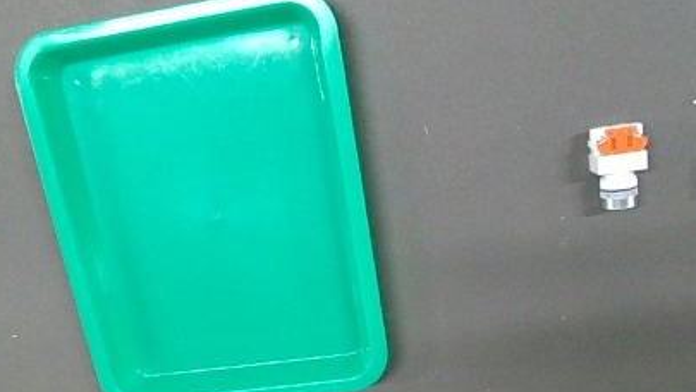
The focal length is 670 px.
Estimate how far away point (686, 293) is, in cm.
55.0
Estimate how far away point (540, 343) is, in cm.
57.5
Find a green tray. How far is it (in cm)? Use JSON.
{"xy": [191, 129], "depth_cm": 55.3}
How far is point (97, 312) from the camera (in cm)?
58.1
